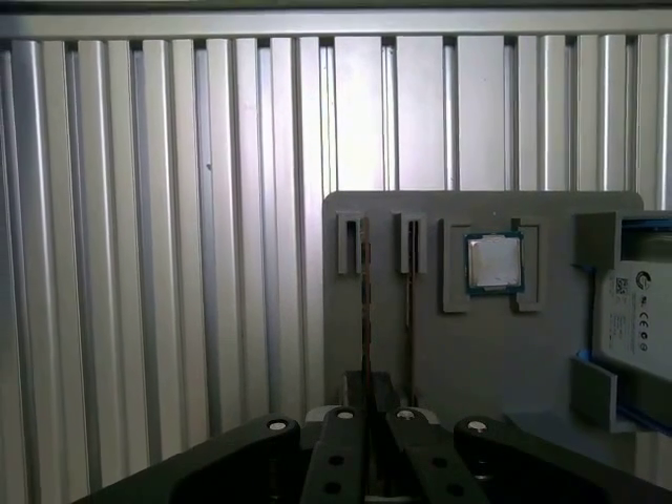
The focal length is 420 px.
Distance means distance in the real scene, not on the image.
pixel <150, 120> to pixel <64, 354> dist: 16.0 centimetres
distance from pixel <505, 280> to pixel <92, 366>: 26.6 centimetres
camera-to-pixel <206, 236> distance: 26.3 centimetres
pixel <523, 359> z-depth: 26.3 centimetres
pixel <523, 359> to pixel <316, 448> straight line: 21.0 centimetres
depth to pixel <505, 280>: 24.9 centimetres
viewer distance to pixel <64, 354>: 26.4 centimetres
